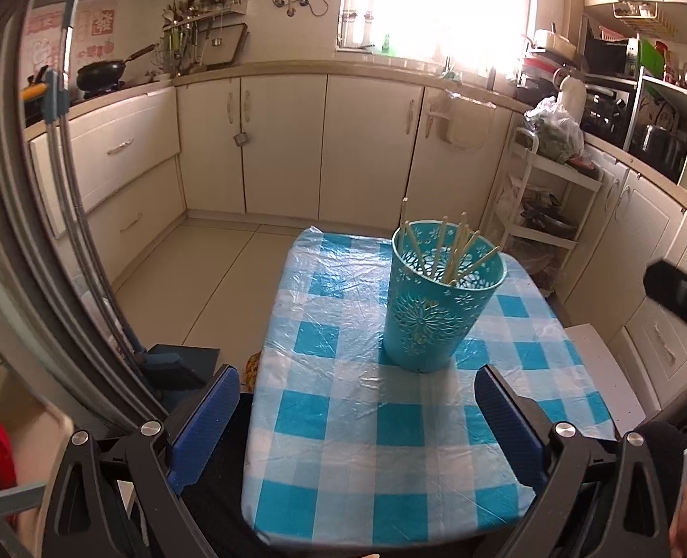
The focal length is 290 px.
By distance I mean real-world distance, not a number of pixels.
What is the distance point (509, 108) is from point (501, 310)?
35.83 inches

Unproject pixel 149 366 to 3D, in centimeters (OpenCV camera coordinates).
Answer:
(-44.5, 19.5, 53.5)

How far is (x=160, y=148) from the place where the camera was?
3.331 feet

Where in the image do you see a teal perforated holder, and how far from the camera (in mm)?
(434, 309), 276 mm

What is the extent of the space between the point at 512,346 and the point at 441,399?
16.5cm

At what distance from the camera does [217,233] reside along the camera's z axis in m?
1.35

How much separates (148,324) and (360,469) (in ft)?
3.18

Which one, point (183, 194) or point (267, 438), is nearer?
point (267, 438)

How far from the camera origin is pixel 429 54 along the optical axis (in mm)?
1203

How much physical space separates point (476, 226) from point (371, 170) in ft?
1.76

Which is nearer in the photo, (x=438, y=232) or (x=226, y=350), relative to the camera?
(x=438, y=232)

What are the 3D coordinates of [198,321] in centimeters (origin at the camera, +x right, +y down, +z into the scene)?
(-51.0, 14.6, 93.0)

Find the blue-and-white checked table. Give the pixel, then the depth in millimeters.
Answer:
[396,461], 262 millimeters

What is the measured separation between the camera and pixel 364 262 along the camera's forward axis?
526 millimetres

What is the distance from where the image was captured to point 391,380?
347 mm

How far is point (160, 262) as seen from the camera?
1.16 meters

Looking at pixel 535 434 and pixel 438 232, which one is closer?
pixel 535 434

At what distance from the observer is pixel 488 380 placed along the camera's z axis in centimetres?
9.3

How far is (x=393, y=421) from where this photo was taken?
0.30 meters
